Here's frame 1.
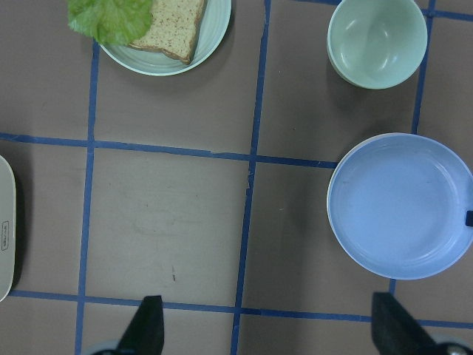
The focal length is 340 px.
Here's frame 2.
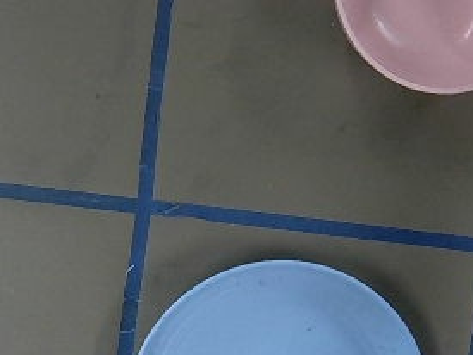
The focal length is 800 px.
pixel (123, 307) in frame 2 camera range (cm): 52.3
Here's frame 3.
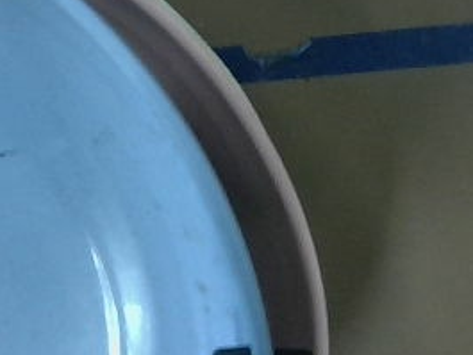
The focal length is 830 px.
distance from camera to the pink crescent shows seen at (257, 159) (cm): 19.7
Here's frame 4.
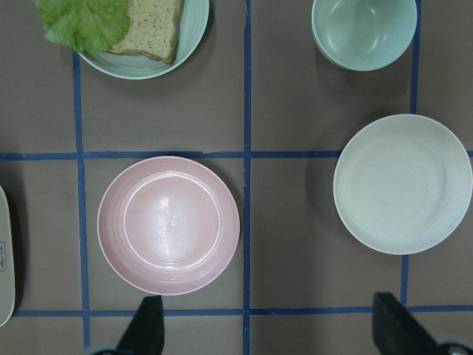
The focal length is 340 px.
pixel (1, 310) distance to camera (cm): 47.9
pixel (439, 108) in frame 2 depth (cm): 53.9
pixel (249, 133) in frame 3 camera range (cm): 19.5
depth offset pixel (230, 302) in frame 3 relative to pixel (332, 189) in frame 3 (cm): -4.1
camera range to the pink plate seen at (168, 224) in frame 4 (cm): 51.0
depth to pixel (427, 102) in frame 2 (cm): 53.7
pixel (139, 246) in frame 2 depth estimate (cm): 52.2
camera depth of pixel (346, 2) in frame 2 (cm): 48.3
